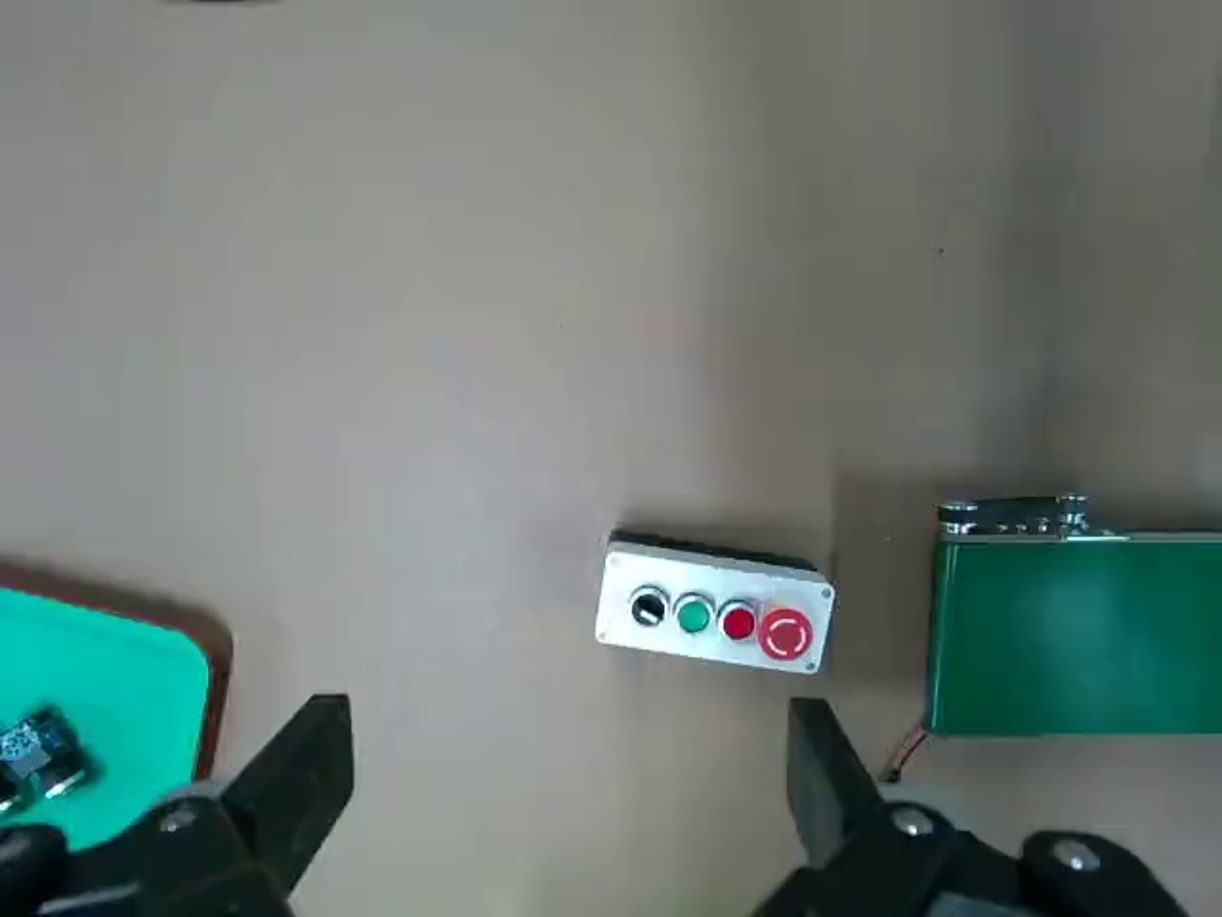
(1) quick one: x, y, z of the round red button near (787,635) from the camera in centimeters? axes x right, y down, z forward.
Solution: (12.3, 11.8, 52.7)
